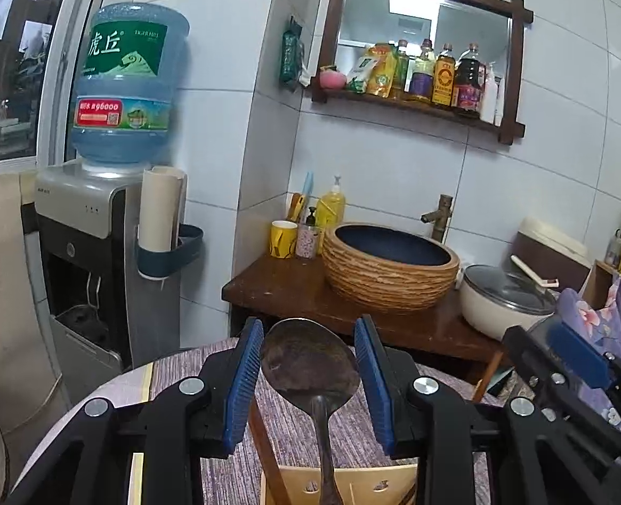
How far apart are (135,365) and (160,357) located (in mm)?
134

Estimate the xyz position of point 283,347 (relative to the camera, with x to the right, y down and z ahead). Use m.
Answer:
(-0.009, 0.033, 0.109)

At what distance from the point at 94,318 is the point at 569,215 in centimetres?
163.6

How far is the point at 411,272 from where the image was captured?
71.6 centimetres

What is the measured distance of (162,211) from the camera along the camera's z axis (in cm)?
61.1

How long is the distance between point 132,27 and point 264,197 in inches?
24.15

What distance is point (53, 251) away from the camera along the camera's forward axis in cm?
64.3

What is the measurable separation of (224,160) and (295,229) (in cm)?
35.7

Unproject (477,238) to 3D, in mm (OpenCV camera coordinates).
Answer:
(600, -46, 1062)

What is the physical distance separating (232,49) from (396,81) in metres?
0.52

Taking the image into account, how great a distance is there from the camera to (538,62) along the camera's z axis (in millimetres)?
816

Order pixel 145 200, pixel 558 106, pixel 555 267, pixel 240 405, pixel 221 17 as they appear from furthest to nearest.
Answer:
pixel 558 106, pixel 555 267, pixel 221 17, pixel 145 200, pixel 240 405

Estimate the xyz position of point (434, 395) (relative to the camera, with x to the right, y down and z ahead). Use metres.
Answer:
(0.029, 0.034, 0.068)

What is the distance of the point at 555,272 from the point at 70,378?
153.4cm

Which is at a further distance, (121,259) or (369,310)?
(369,310)

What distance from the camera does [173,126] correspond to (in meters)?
0.78

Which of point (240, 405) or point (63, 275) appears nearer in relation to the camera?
point (240, 405)

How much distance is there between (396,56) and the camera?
87.7cm

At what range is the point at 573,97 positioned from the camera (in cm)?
81.1

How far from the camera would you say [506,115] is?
2.882 feet

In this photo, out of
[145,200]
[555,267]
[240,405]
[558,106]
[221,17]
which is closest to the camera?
[240,405]

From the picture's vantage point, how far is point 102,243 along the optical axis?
585 millimetres
